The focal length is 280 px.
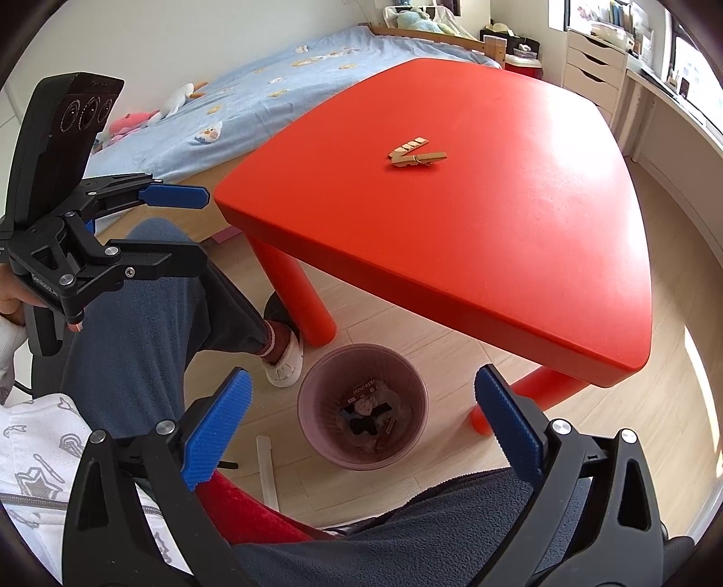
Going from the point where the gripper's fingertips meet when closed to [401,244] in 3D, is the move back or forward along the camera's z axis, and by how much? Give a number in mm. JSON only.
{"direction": "forward", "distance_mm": 91}

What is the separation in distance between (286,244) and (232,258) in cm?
79.3

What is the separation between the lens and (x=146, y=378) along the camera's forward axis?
0.205 meters

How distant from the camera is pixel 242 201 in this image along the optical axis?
28.7cm

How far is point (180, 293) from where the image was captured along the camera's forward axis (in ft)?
0.897

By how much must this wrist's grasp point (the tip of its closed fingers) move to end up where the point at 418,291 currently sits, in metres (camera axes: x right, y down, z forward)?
(0.041, -0.037, 0.077)

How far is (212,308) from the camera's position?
34.2cm

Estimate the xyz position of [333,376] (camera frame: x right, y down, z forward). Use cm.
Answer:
(-5.4, 15.7, 50.8)

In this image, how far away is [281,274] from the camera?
0.463m

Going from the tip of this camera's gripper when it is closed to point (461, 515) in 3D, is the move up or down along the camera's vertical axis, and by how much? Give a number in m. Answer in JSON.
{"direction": "down", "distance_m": 0.120}

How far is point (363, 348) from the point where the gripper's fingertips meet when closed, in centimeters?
33.9

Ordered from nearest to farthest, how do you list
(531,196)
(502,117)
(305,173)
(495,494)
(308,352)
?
(495,494)
(531,196)
(305,173)
(502,117)
(308,352)

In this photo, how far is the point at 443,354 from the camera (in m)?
0.642

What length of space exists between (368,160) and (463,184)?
11.0cm

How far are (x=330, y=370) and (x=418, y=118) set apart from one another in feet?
1.443

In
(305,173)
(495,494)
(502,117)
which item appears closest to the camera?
(495,494)

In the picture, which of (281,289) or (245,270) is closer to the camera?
(281,289)

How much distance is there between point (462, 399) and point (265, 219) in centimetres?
55.5

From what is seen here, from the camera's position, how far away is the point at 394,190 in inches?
10.07

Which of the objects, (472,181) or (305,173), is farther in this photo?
(305,173)

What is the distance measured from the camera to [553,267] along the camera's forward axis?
0.188 m

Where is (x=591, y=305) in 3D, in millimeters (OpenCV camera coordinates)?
(181, 10, 165)

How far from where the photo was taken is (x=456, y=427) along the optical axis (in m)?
0.546

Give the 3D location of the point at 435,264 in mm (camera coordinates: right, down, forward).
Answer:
(55, -22, 205)

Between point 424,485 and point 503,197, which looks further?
point 424,485

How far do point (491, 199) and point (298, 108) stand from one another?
62.2 centimetres

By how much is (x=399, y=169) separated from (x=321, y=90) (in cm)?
55.4
